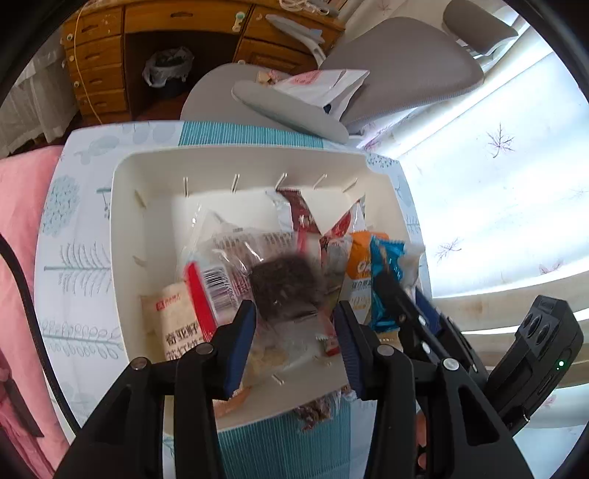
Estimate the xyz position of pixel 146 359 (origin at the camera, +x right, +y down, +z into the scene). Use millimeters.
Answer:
(-54, 40, 63)

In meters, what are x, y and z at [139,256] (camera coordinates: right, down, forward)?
(-0.157, 0.007, 0.193)

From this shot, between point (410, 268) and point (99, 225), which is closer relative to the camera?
point (410, 268)

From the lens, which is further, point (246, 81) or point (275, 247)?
point (246, 81)

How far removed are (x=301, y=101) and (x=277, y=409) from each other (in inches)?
16.83

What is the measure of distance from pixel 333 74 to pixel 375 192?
1.277 ft

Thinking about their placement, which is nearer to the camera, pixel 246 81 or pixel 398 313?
pixel 398 313

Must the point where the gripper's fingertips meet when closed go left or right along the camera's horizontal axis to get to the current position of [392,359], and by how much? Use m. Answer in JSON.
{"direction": "right", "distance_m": 0.034}

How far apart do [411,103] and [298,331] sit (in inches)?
17.61

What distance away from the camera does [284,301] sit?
179 millimetres

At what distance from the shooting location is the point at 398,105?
355mm

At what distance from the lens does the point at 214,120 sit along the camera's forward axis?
1.634ft

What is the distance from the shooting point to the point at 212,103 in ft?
1.674

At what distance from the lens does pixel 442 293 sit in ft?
1.186

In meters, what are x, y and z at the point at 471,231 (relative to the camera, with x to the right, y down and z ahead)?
(0.317, -0.033, 0.311)

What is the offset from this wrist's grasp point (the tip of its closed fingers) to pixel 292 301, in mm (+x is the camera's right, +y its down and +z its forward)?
(0, 7, 51)

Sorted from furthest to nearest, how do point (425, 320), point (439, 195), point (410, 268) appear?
1. point (439, 195)
2. point (410, 268)
3. point (425, 320)

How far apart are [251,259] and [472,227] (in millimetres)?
377

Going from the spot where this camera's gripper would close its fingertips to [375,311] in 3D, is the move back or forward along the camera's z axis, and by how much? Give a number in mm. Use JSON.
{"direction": "forward", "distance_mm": 31}

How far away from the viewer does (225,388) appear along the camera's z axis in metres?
0.060

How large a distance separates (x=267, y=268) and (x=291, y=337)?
0.201 feet

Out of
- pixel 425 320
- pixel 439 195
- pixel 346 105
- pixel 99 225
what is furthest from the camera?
pixel 346 105

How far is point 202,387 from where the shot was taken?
0.054 metres

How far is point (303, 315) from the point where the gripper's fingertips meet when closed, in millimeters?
58

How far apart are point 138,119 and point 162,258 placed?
114.7 centimetres

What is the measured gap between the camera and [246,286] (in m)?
0.170

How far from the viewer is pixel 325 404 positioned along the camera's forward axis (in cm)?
22.0
